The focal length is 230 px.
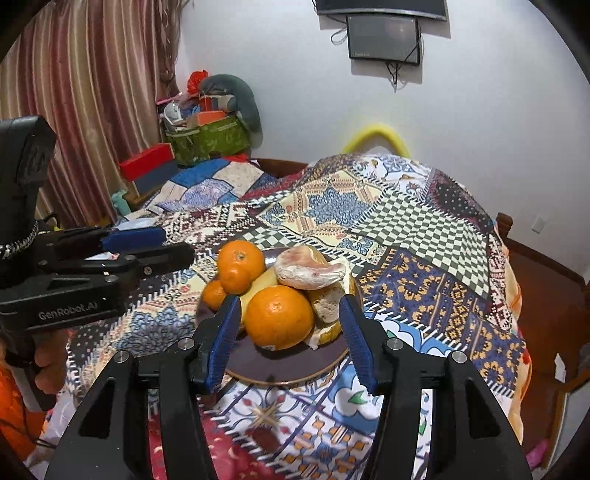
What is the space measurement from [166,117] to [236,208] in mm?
1613

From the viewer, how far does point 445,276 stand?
0.270m

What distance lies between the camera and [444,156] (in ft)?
3.321

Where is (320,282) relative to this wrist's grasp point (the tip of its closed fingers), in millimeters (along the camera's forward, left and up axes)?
(58, -25, 6)

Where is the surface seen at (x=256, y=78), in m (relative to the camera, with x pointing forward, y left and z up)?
(1.289, 0.223, 1.169)

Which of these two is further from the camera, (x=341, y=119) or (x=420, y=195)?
(x=341, y=119)

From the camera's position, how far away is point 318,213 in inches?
17.06

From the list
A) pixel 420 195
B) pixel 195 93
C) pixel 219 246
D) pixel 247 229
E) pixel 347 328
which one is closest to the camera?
pixel 347 328

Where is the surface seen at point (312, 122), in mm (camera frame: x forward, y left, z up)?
(1334, -159, 801)

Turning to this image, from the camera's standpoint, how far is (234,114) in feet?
4.684

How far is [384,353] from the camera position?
0.236 ft

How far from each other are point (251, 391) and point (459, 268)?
0.326 meters

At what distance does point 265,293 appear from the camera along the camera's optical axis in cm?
20.4

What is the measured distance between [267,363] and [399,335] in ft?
0.461

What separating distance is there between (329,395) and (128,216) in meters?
0.983

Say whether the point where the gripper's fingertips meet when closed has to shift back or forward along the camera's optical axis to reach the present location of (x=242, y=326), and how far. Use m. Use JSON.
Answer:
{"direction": "forward", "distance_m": 0.096}

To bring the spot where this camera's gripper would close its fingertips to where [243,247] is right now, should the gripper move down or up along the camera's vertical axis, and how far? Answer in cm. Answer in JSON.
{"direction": "up", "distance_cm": 3.3}

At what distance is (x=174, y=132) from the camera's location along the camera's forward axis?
4.581 ft

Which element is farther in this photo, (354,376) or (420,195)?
(420,195)

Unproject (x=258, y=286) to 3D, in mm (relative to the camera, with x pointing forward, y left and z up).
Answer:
(250, 34, -46)

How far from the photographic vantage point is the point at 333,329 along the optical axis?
207 millimetres

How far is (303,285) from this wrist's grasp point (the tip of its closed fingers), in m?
0.068

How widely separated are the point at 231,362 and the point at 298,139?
60.43 inches

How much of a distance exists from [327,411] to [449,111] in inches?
53.90

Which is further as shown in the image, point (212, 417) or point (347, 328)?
point (212, 417)

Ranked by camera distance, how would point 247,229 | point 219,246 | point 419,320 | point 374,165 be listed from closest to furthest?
point 419,320 → point 219,246 → point 247,229 → point 374,165

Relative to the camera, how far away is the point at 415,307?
0.236m
